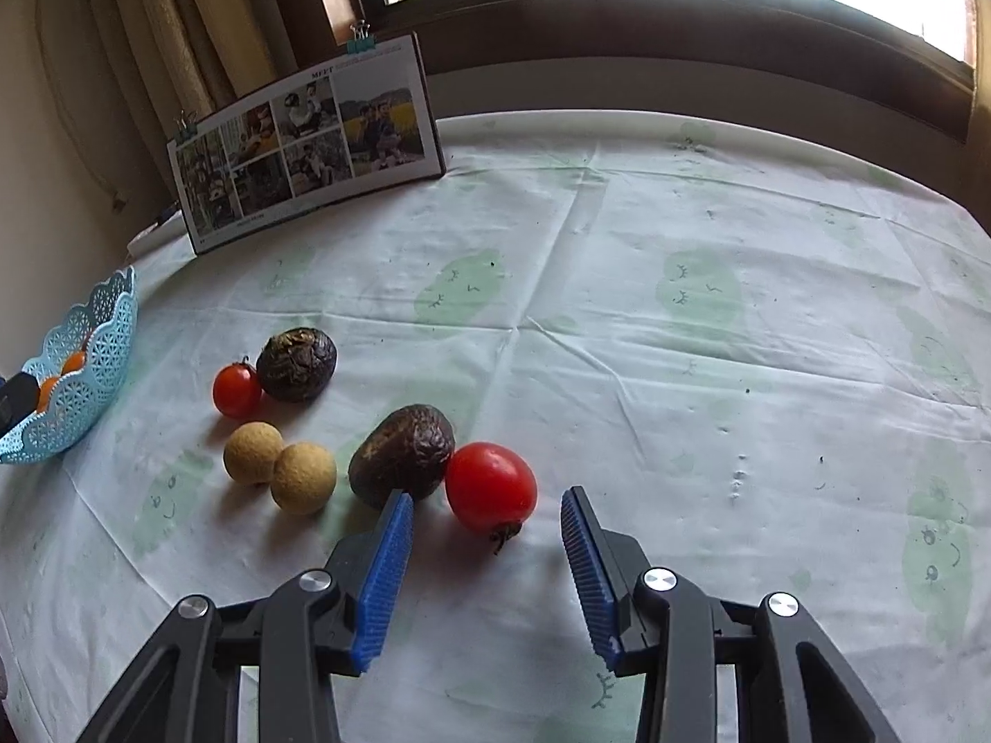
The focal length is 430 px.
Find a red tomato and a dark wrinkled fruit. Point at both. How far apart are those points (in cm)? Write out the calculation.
Red tomato: at (239, 391), depth ≈ 18.0 cm
Dark wrinkled fruit: at (408, 453), depth ≈ 12.8 cm
Gap in the image plane ≈ 9.7 cm
Depth gap = 18.0 - 12.8 = 5.2 cm
Straight-line distance = √(gap in the image plane² + depth gap²) = √(9.7² + 5.2²) = 11.0 cm
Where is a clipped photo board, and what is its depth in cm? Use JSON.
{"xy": [343, 129], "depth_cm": 31.5}
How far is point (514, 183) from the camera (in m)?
0.295
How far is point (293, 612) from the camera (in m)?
0.063
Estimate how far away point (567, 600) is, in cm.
11.2
